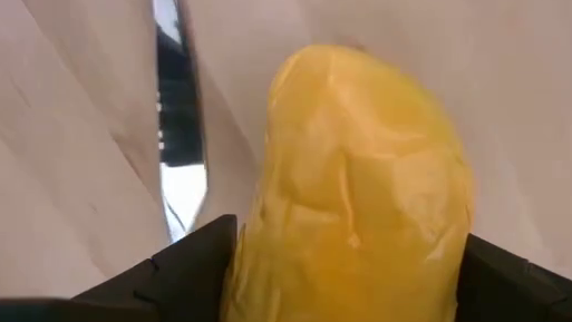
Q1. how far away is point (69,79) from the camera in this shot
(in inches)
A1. Around 5.8 in

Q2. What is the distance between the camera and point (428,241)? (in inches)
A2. Around 2.7 in

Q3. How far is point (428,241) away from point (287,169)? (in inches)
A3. Around 1.2 in

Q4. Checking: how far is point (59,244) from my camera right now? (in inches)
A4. Around 6.8 in

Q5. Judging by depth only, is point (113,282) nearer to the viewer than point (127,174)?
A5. Yes

